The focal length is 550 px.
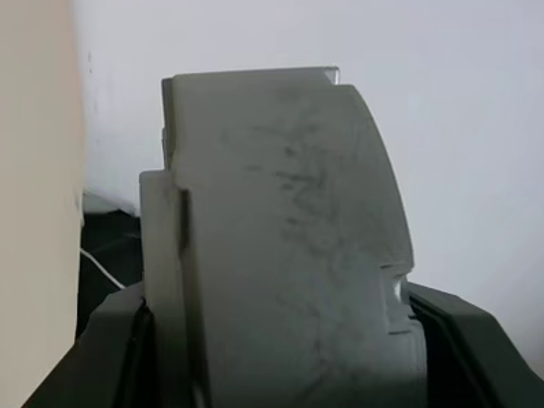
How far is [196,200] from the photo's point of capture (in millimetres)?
74

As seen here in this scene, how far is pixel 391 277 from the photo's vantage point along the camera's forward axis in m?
0.07

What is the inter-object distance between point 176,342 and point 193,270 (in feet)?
0.05

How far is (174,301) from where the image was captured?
78 millimetres

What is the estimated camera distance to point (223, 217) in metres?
0.07

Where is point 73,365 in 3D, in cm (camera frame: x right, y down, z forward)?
(-2.6, 2.1, 6.8)

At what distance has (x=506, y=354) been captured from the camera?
7.1cm

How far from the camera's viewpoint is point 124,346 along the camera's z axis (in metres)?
0.07

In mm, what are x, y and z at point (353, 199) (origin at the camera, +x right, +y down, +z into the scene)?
(12, -1, 80)

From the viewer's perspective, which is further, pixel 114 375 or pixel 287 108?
pixel 287 108

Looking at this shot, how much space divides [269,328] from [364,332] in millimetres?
12

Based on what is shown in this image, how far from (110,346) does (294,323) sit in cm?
2.6

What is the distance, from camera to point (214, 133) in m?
0.08

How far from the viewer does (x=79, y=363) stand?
2.70 inches

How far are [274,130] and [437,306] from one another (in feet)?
0.12

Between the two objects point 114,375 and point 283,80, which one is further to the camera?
point 283,80

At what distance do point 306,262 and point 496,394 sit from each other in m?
0.03

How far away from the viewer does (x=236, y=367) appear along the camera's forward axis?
6.7cm

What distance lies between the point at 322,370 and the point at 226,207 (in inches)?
1.00

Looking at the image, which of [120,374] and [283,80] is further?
[283,80]

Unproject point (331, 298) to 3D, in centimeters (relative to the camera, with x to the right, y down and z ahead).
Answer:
(0.7, 1.2, 6.9)
